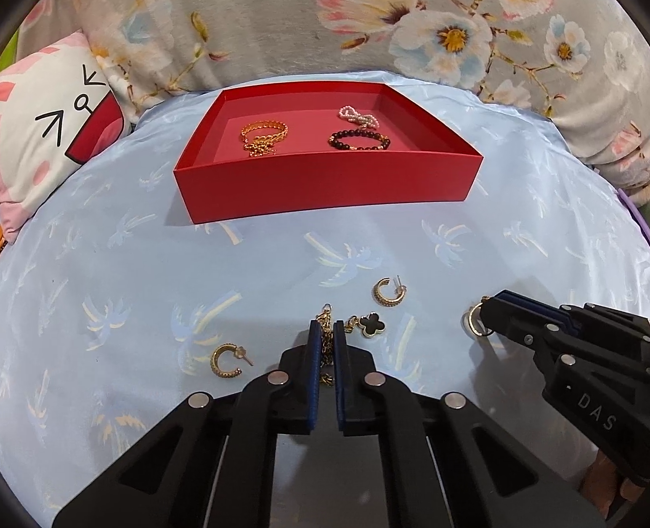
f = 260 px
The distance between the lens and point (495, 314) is 12.0 centimetres.
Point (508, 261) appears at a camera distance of 16.8 centimetres.
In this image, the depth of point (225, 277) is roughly 15.1 centimetres.
